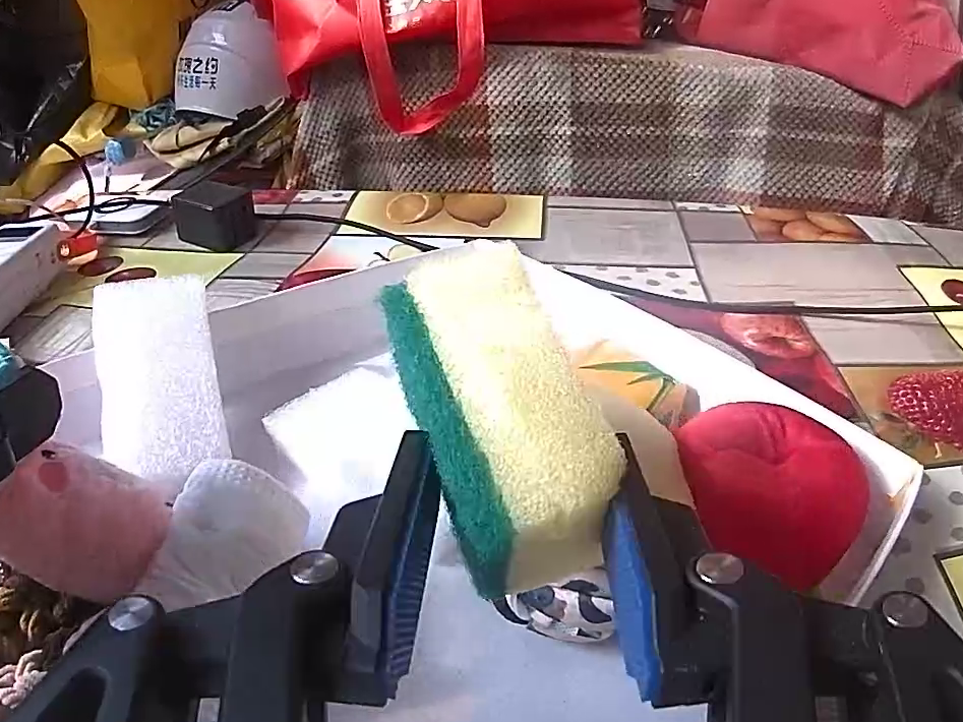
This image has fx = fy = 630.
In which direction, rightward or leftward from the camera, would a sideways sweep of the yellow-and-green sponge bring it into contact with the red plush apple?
Rightward

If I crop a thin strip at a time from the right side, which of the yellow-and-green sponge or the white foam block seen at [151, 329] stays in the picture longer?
The white foam block

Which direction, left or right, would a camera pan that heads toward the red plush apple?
Right

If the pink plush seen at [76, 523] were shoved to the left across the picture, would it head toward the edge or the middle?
The edge

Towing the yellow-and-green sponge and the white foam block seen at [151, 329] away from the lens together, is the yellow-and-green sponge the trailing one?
Yes

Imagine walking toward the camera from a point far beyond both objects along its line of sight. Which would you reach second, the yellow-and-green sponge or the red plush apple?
The yellow-and-green sponge

